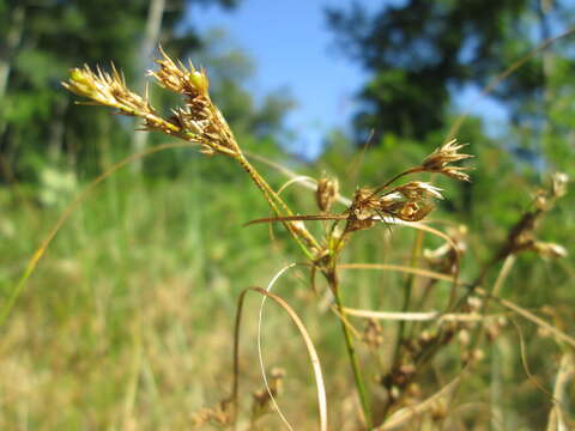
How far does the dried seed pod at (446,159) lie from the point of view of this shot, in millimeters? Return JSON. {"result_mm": 56}
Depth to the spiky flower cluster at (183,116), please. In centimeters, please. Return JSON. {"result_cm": 6.0}
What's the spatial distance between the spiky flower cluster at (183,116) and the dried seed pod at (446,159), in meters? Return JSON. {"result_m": 0.023}
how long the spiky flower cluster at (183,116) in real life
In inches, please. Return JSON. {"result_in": 0.6}
